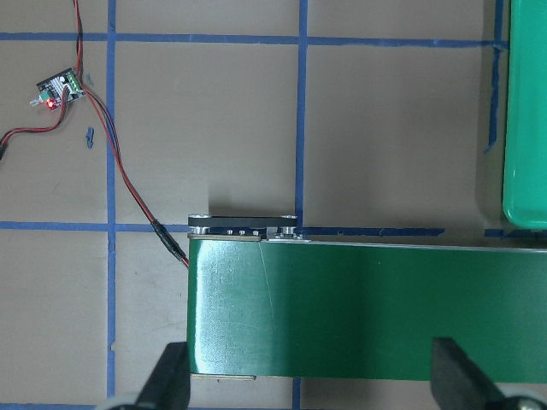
Work out how far point <356, 36> is from the camera's viewpoint. Use centimeters.
=> 49.6cm
What is the distance between the camera and point <241, 176>? Use centimeters.
=> 50.3cm
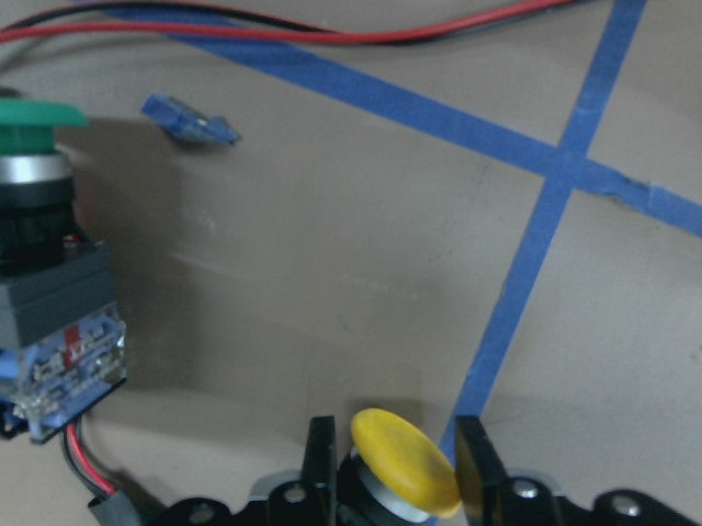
Work out how far point <40, 171> is from the camera's viewpoint. Use centimeters.
=> 11.7cm
What is the distance between the camera and point <404, 224>? Use centimeters.
=> 15.9cm
